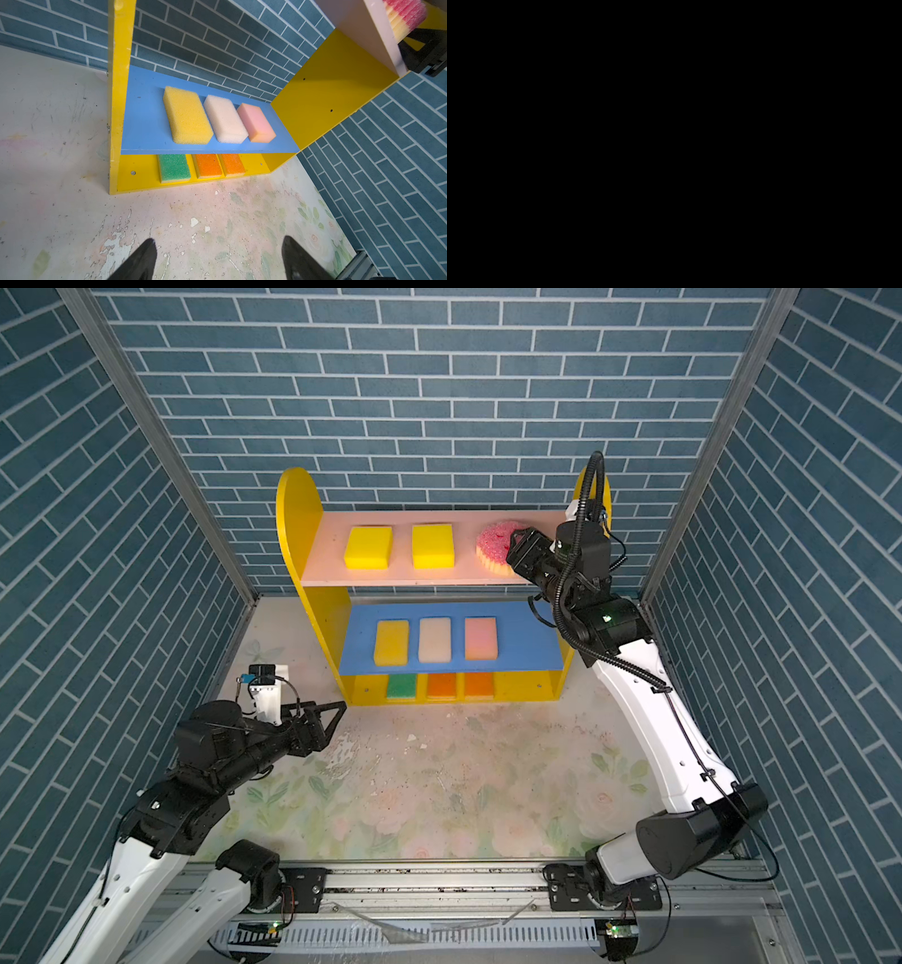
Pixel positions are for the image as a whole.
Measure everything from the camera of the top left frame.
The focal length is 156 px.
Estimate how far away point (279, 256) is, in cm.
42.4
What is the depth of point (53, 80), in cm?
37.9
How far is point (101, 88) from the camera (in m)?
0.431
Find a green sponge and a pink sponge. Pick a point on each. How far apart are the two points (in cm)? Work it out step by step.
Green sponge: pixel (173, 167), depth ≈ 37.4 cm
Pink sponge: pixel (256, 123), depth ≈ 38.3 cm
Gap across the image ≈ 22.2 cm
Depth gap = 38.3 - 37.4 = 0.9 cm
Straight-line distance = √(gap across the image² + depth gap²) = √(22.2² + 0.9²) = 22.2 cm
